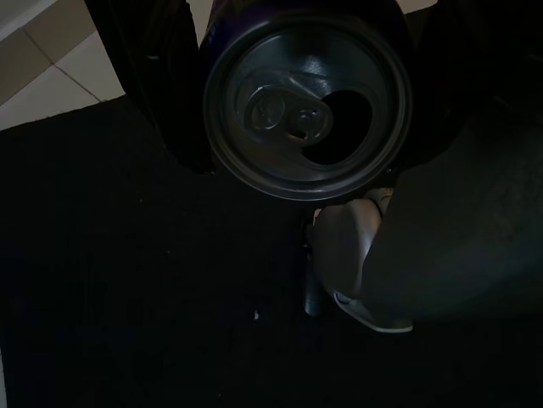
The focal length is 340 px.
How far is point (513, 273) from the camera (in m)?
0.134
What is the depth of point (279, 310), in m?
0.542
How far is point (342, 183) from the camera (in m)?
0.095
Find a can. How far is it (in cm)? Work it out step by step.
Location: (308, 93)
Edges: (204, 100), (411, 100)
Apparent size = 411 - 204 = 207 px
Real size: about 4.9 cm
Depth = focal length * real size / apparent size = 340 * 4.9 / 207 = 8.0 cm
